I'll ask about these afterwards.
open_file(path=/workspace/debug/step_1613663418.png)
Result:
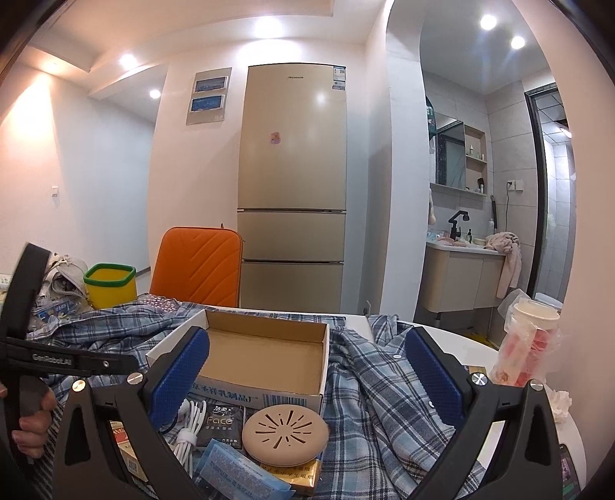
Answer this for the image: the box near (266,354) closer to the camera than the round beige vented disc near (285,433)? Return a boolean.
false
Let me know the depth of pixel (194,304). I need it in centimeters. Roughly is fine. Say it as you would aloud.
fifty centimetres
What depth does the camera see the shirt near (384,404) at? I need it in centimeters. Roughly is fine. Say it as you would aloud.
twenty-two centimetres
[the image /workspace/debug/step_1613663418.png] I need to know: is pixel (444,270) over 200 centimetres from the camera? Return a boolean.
false
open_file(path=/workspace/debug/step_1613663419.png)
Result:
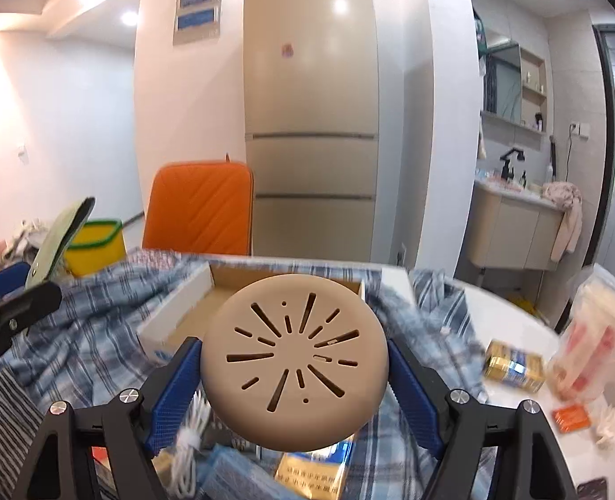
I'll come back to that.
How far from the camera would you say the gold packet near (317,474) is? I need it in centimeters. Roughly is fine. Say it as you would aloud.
fifteen centimetres
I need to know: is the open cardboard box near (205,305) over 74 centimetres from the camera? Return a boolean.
false
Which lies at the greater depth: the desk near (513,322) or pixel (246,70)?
pixel (246,70)
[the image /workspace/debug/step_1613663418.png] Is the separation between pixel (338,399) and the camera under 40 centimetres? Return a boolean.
true
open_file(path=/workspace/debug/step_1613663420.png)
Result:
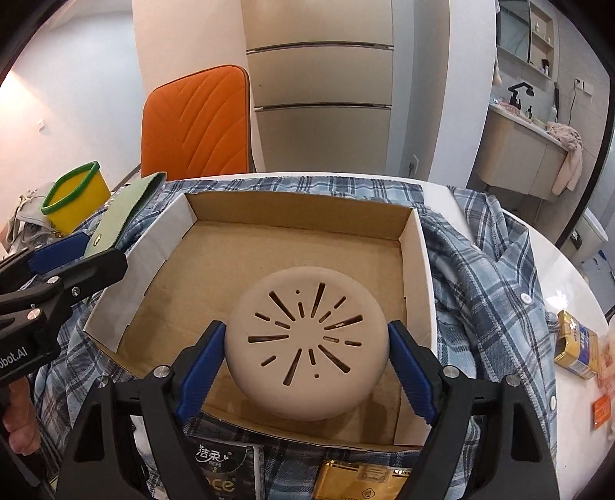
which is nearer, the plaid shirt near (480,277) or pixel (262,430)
pixel (262,430)
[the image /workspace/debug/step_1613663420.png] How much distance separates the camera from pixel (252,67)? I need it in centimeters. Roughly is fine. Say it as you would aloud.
sixty-two centimetres
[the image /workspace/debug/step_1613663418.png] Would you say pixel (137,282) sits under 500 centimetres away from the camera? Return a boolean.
true
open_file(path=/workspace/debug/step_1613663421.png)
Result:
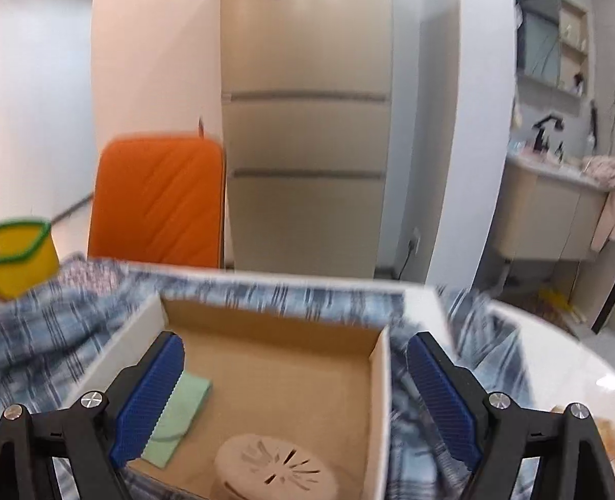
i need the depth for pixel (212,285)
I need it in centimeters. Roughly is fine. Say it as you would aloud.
forty centimetres
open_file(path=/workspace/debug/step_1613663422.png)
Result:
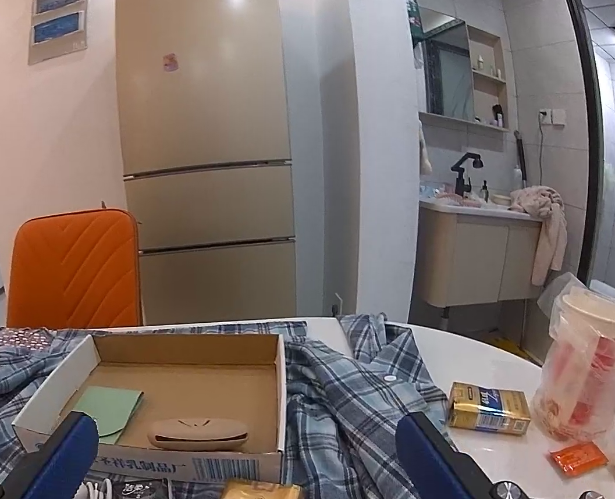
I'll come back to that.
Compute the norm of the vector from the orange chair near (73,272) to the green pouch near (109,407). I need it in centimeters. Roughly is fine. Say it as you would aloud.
thirty-seven centimetres
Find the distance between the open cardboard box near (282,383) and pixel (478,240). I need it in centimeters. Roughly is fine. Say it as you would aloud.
one hundred thirty-one centimetres
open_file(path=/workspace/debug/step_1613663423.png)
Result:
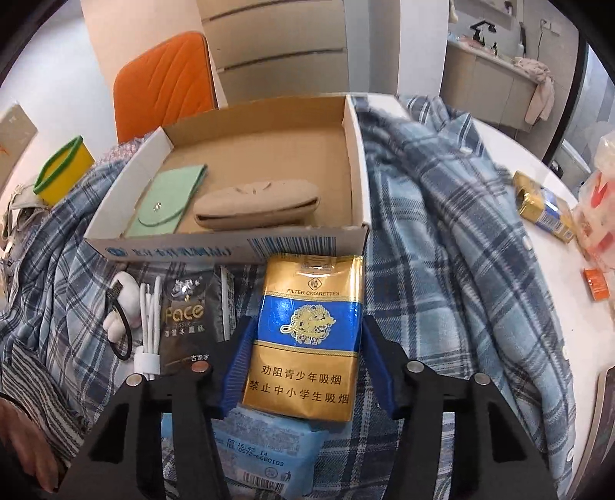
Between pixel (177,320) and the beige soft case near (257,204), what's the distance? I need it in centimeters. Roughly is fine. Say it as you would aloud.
eight centimetres
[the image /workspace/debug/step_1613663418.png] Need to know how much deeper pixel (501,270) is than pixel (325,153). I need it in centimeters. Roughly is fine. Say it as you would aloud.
twenty centimetres
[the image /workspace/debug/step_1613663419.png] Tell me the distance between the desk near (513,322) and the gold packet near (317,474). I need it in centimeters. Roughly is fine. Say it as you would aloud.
thirty-eight centimetres
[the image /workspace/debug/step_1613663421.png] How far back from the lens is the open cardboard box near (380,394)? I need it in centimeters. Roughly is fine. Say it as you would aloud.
twenty-two centimetres
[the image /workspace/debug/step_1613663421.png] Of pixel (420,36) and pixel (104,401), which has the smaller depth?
pixel (104,401)
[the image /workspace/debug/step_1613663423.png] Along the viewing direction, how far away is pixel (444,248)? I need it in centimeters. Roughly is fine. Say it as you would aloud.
fourteen centimetres
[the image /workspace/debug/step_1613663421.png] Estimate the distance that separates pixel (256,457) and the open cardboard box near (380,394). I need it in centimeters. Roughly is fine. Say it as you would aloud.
eleven centimetres
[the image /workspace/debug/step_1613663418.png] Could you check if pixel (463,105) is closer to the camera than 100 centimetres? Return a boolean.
false
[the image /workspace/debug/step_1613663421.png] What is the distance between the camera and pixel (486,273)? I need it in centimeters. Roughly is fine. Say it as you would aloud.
one hundred sixty-one centimetres
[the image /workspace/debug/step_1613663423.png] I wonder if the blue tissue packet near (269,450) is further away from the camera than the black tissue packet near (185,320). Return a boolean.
false
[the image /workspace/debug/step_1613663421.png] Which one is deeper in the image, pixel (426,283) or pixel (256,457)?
pixel (426,283)
